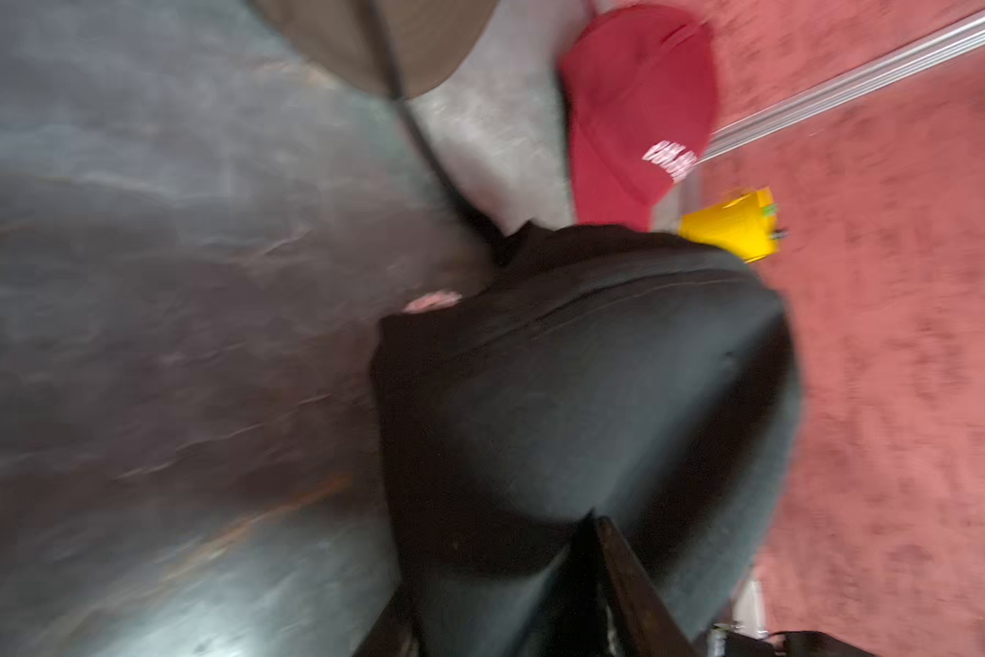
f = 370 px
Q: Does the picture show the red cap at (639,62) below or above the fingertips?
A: Above.
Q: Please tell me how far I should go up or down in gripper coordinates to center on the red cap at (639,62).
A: Up 131 mm.
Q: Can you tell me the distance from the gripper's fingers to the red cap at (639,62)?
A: 336 mm.
